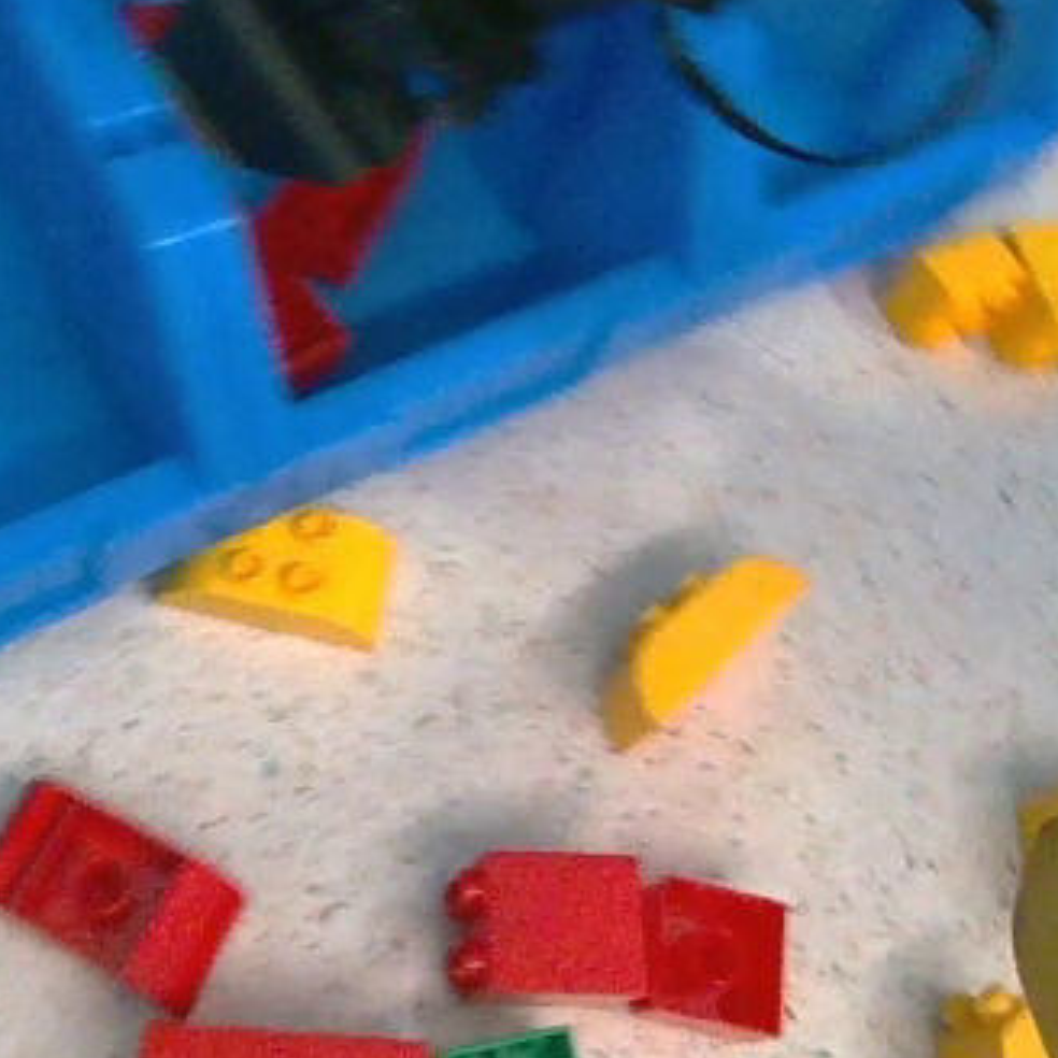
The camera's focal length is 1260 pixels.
Q1. Is the width of the yellow lego @ 688,637 small enough for fingers that open to 0.04 meters?
[A] No [B] Yes
A1. B

Q2. pick left or right: which way must the yellow lego @ 688,637 move to be horizontally centred in the image?
[A] right [B] left
A2. B

